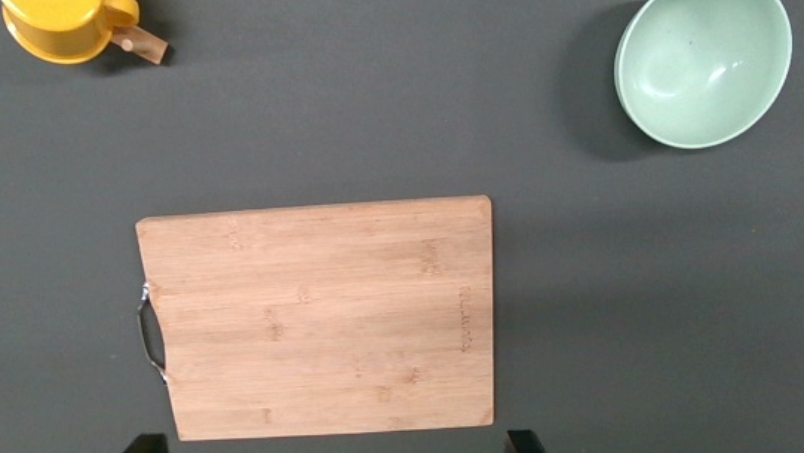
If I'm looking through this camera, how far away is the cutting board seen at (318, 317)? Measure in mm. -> Roughly 558 mm.
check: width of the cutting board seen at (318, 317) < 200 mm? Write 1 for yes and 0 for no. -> 0
